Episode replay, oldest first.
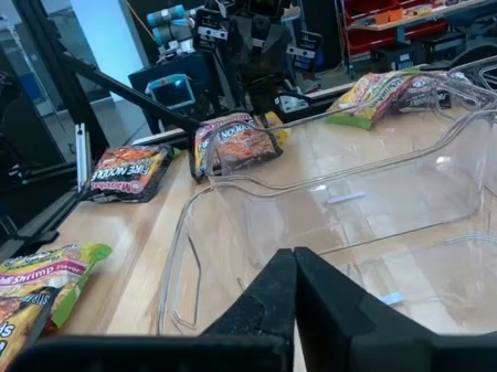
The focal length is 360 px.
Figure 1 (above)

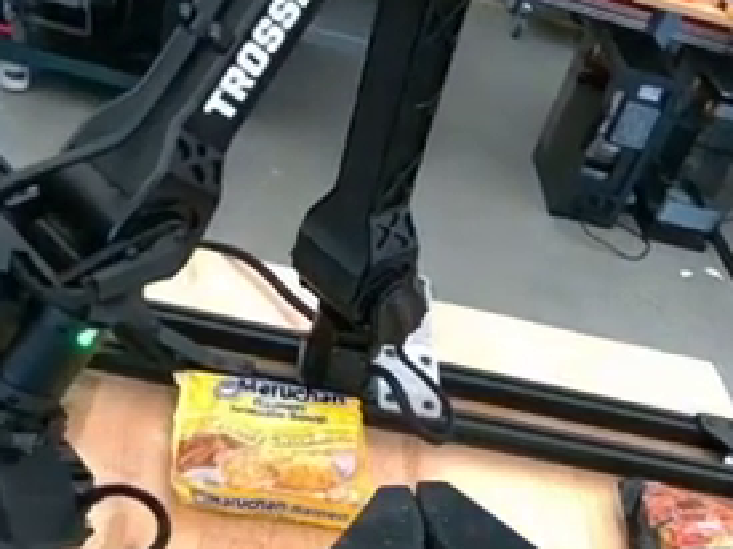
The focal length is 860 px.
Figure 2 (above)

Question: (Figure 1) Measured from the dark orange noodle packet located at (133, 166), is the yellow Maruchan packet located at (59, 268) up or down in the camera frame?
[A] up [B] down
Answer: [B] down

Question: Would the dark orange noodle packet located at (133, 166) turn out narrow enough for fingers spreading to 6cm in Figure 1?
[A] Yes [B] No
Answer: [B] No

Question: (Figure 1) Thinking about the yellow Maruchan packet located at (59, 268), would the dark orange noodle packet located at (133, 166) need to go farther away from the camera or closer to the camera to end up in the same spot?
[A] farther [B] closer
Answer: [B] closer

